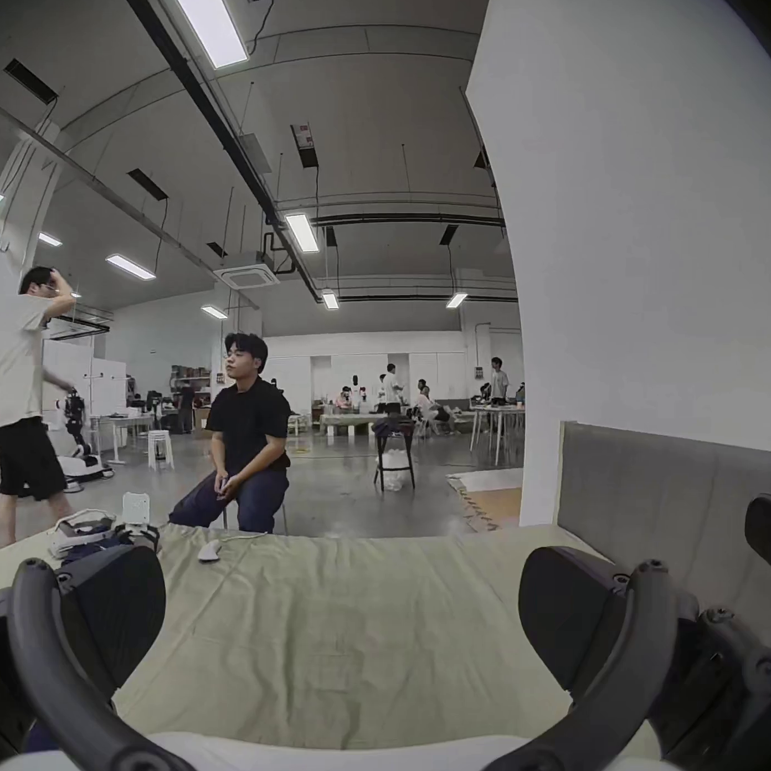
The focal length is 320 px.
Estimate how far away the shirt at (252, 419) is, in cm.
169.0
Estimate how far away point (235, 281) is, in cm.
563.2
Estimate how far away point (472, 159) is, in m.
4.418
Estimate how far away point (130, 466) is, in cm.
403.6
